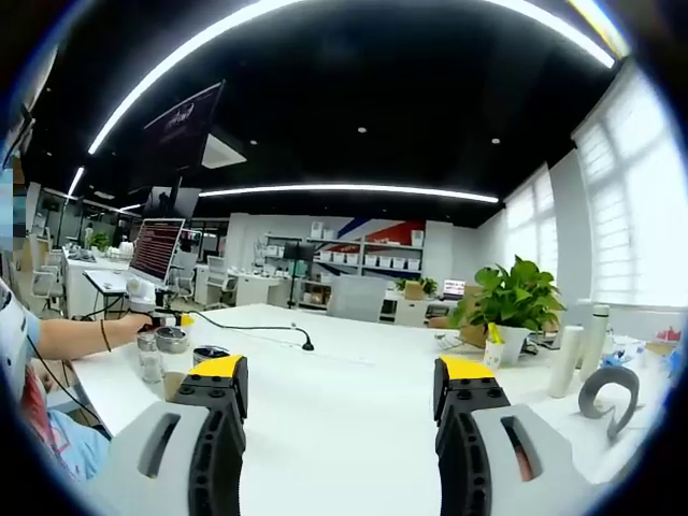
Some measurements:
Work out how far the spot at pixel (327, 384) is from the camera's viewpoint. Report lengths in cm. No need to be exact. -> 44
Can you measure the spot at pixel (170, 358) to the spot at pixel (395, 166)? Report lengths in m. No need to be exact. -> 3.51
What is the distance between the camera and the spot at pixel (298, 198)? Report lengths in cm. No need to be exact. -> 514
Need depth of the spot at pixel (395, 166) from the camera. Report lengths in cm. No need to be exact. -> 320
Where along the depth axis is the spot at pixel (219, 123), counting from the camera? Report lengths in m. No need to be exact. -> 2.18
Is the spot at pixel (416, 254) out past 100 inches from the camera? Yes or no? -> Yes.
